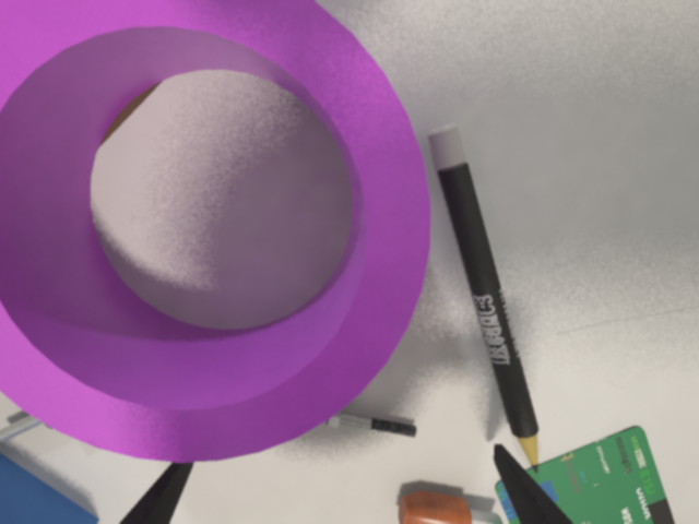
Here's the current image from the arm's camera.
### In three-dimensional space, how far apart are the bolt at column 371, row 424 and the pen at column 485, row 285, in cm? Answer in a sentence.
distance from the bolt at column 371, row 424 to the pen at column 485, row 285 is roughly 5.7 cm

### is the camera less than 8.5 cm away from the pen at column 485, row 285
no

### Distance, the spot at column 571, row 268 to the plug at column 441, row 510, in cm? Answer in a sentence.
The actual distance between the spot at column 571, row 268 and the plug at column 441, row 510 is close to 8.8 cm.

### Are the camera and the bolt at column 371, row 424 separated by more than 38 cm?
no

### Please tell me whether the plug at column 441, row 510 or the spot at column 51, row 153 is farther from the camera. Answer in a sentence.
As for the plug at column 441, row 510 and the spot at column 51, row 153, the farther away is the plug at column 441, row 510.

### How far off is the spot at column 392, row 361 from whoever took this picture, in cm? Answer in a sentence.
In this image, the depth of the spot at column 392, row 361 is roughly 15.5 cm.

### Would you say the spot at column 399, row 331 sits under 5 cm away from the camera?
no

